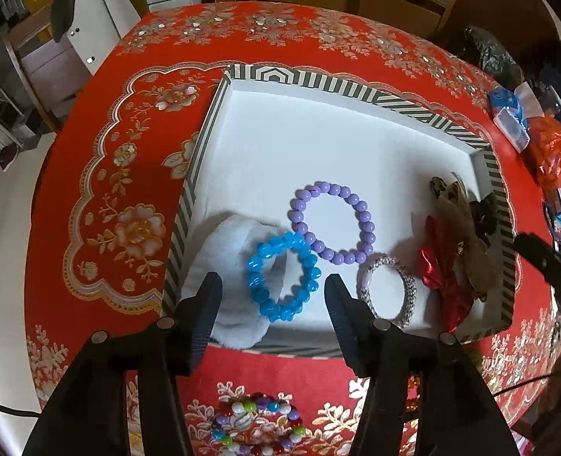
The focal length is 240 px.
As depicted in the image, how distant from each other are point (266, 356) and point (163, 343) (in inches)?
4.20

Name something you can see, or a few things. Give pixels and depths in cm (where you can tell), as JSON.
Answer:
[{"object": "shiny red scrunchie", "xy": [443, 275], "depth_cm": 15.9}, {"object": "purple bead bracelet", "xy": [331, 222]}, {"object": "red flowery tabletop", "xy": [122, 187], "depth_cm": 17.0}, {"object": "fluffy white scrunchie", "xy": [233, 271], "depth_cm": 12.8}, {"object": "silver sparkly bangle", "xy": [388, 291]}, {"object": "blue bead bracelet", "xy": [281, 277]}]

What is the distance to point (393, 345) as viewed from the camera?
0.07 meters

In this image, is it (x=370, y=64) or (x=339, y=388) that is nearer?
(x=339, y=388)

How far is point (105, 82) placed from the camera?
20.2 cm

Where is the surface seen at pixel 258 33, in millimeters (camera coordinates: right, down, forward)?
(-28, -273, 249)

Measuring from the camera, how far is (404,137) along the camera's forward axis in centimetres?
21.5

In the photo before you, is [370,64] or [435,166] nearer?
[435,166]

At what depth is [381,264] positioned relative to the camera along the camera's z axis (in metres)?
0.18

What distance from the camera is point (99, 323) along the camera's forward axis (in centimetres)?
13.8

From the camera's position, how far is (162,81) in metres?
0.21

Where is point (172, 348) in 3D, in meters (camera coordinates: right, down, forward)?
(-0.036, 0.041, 0.066)

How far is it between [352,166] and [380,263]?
8.6cm

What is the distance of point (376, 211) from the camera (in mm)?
188

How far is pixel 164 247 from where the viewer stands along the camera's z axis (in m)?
0.16

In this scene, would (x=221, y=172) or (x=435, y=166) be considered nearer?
(x=221, y=172)

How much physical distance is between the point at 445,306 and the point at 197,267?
0.20 m

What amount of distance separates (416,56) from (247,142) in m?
0.39
